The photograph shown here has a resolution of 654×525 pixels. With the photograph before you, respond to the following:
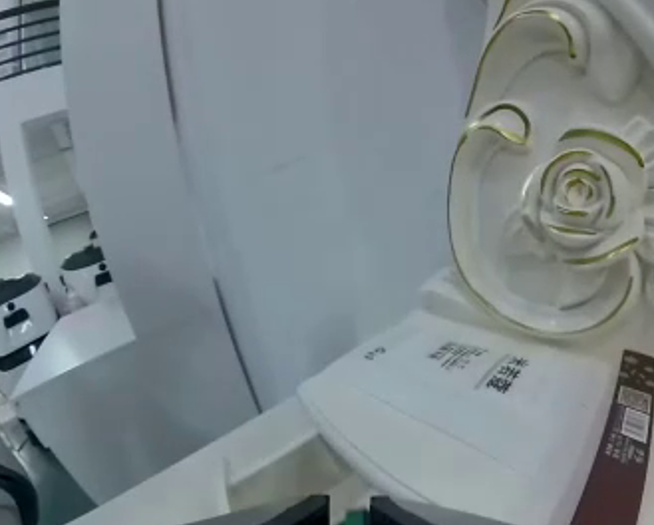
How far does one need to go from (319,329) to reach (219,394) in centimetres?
52.1

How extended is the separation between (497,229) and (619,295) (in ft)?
0.26

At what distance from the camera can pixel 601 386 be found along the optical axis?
0.343 ft

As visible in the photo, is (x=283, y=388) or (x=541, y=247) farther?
(x=283, y=388)

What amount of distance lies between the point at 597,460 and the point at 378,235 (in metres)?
0.27

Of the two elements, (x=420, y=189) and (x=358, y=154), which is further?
(x=358, y=154)

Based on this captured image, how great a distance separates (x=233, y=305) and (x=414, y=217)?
58.1cm

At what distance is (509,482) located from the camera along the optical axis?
0.257ft

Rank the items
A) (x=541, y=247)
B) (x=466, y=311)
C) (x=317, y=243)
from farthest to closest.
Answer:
1. (x=317, y=243)
2. (x=466, y=311)
3. (x=541, y=247)

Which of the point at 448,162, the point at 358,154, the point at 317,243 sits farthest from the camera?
the point at 317,243

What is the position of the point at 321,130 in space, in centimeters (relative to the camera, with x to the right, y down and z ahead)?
(-0.8, -14.9, 34.3)

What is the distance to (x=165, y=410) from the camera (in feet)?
2.29

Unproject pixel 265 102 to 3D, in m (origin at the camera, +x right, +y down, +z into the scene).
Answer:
(-0.084, -0.219, 0.409)

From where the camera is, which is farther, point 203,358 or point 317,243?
point 203,358

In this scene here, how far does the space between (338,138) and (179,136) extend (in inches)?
22.02

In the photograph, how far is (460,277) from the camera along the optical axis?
0.20 meters

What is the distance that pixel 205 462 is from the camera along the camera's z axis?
9.34 inches

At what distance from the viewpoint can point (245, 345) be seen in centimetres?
76.4

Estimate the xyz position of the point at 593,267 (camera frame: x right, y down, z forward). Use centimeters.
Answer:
(13.3, -0.6, 12.2)

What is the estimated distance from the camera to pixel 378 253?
1.045 ft

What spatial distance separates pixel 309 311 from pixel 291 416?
198mm

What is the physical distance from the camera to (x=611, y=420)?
0.242ft

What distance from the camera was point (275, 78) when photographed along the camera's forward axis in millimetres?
380
